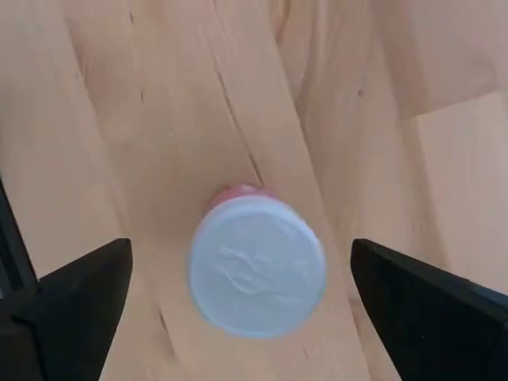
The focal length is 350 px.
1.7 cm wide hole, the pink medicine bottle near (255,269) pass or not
no
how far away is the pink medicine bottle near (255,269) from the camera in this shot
3.6 in
